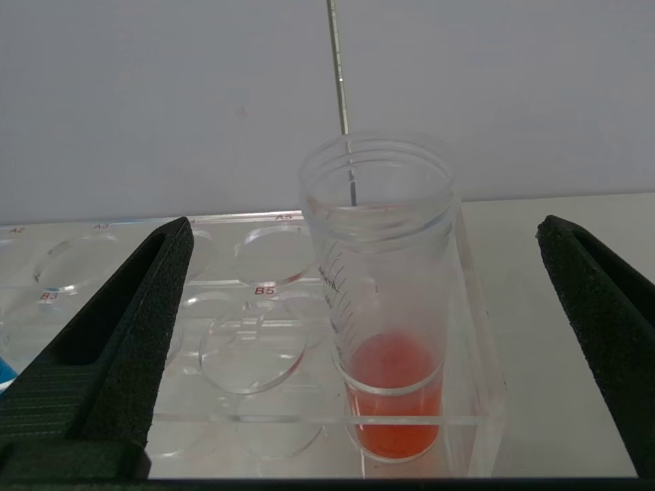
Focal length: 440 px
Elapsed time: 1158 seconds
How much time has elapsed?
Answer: 1158 seconds
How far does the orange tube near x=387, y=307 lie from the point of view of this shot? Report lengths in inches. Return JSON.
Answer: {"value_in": 8.6}
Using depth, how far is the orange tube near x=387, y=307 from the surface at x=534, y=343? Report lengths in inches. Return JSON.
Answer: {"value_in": 2.8}
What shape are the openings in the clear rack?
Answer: Round
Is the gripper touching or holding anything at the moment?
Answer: No, its two black fingers are open and don't appear to be holding anything.
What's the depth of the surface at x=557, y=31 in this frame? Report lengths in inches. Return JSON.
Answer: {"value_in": 8.6}
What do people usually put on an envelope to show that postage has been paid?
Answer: A stamp
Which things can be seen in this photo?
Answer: A clear tube with red-orange liquid, a clear rack with round holes, a thin metal rod, a bit of something blue and two black gripper fingers.
